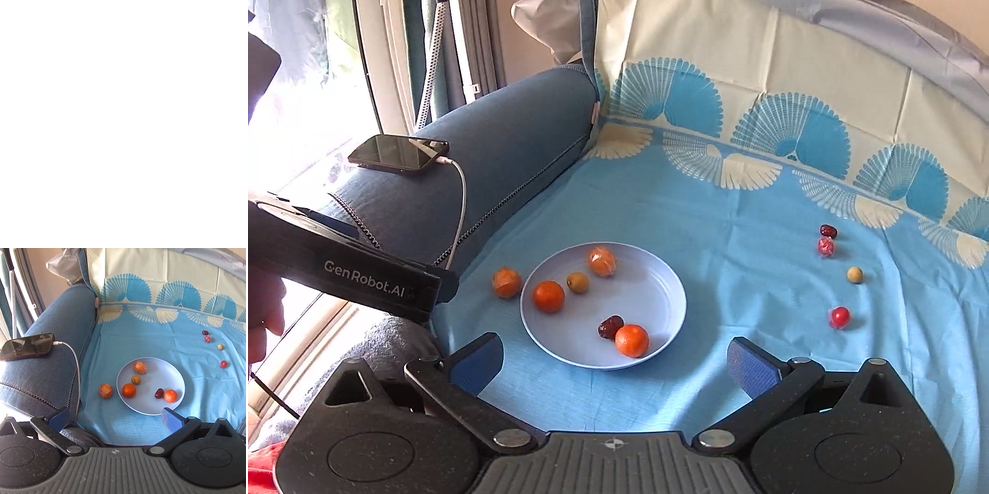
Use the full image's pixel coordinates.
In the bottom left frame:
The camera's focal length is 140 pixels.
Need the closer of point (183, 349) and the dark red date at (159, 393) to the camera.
dark red date at (159, 393)

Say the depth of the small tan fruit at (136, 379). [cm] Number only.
40

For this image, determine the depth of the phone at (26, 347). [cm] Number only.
29

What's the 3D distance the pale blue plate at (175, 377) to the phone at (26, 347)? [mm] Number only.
426

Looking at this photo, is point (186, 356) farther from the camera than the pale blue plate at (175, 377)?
yep

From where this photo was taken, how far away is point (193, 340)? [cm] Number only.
54

